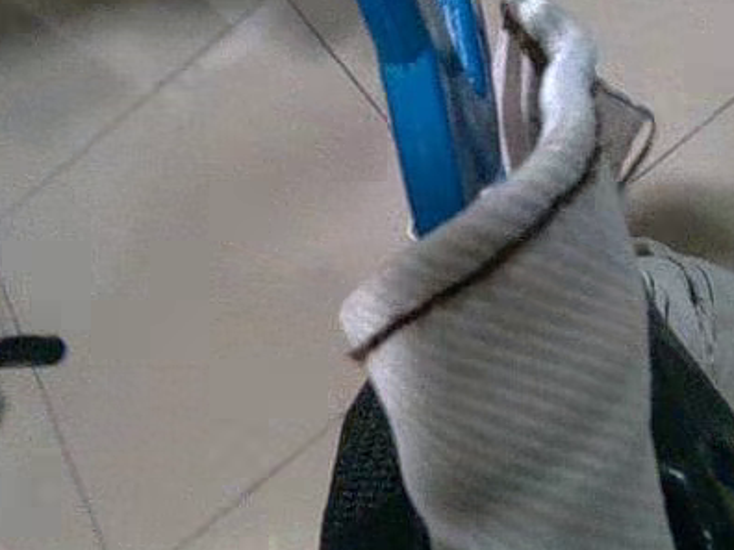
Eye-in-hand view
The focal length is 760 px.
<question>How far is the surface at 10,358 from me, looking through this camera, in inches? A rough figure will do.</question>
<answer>Approx. 39 inches.</answer>
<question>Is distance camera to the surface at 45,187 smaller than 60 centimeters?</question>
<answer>No.</answer>
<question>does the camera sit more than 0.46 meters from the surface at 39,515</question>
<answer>Yes.</answer>
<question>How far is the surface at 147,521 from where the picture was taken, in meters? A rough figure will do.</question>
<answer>Approx. 0.89 meters.</answer>
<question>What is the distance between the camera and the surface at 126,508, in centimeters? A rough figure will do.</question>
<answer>Approx. 91 centimeters.</answer>
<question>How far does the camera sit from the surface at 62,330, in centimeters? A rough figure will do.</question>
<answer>Approx. 101 centimeters.</answer>
